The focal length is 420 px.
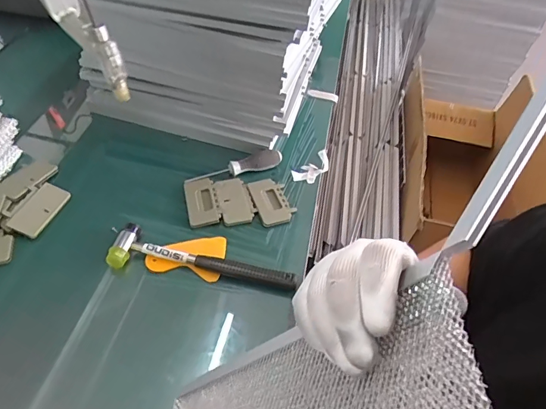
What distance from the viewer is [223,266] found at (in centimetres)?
53.7

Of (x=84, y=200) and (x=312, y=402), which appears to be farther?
(x=84, y=200)

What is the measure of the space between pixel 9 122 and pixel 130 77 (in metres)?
0.197

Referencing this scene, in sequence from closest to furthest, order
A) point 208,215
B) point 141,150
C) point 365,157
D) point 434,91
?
point 208,215, point 141,150, point 365,157, point 434,91

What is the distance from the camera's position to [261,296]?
1.793ft

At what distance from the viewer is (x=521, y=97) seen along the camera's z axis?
3.338 feet

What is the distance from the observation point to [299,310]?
277mm

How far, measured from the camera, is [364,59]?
1.206 m

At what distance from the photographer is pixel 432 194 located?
3.539 ft

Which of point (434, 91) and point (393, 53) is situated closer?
point (393, 53)

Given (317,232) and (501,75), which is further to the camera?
(501,75)

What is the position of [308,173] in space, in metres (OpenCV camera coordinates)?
(0.057, -0.050, 0.683)

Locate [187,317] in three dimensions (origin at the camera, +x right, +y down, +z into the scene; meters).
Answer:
(-0.210, 0.280, 1.032)

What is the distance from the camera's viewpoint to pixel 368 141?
97.3cm

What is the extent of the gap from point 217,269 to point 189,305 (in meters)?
0.536

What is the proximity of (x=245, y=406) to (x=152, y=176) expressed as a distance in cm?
56.5

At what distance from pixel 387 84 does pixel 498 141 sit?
0.320 m

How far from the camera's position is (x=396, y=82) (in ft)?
3.755

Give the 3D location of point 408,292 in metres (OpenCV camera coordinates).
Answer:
(0.079, 0.051, 0.244)

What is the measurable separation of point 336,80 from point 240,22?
2.220 feet

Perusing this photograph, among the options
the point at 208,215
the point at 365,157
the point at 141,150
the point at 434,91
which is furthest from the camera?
the point at 434,91

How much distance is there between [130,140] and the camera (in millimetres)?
768

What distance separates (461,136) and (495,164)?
1.009 meters
